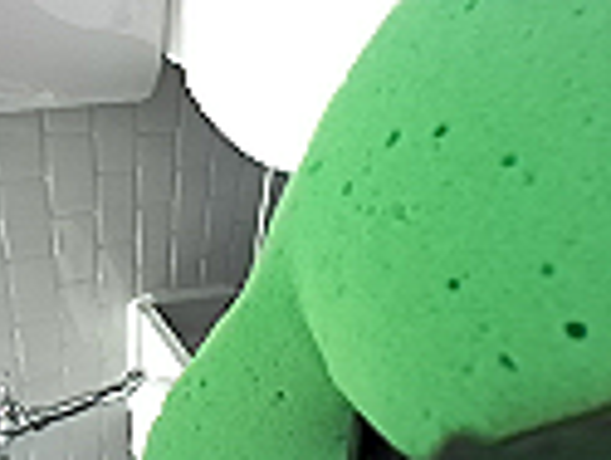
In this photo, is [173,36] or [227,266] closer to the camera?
[173,36]

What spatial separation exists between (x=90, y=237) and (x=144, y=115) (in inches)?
10.64

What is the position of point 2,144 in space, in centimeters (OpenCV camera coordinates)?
(-49.6, -14.0, 72.1)

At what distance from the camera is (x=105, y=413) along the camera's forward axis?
3.606ft

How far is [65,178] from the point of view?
80.2cm

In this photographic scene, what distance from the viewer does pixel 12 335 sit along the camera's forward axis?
2.877 feet

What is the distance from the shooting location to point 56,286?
2.901ft

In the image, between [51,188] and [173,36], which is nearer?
[173,36]

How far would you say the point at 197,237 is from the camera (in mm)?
1031

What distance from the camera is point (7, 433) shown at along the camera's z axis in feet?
2.792

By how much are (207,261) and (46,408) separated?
1.474 ft

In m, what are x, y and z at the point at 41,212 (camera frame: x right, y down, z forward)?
(-0.484, -0.031, 0.806)

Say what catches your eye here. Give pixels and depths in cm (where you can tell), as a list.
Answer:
- sponge (515,222)
- metal grab bar (36,418): 88.0 cm

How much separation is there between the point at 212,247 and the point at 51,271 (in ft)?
1.127

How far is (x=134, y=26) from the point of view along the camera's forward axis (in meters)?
0.593

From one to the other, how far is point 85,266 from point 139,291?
0.140 meters

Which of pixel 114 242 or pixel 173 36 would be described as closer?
pixel 173 36

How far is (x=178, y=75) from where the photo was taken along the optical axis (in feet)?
2.724
